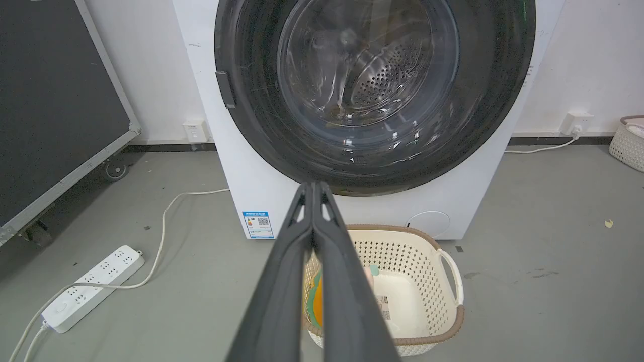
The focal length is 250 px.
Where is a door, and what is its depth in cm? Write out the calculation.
Location: (251, 116)
Edge pixels: (223, 98), (516, 98)
Span in the image = 516 - 223 = 293 px
True span ~ 48.1 cm
Distance = focal length * true span / span in the image = 250 * 48.1 / 293 = 41.0 cm
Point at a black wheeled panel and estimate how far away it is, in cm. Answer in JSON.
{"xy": [50, 100], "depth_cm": 73.5}
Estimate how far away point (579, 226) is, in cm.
70.8
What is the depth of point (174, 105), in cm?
107.8
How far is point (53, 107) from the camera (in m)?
0.74
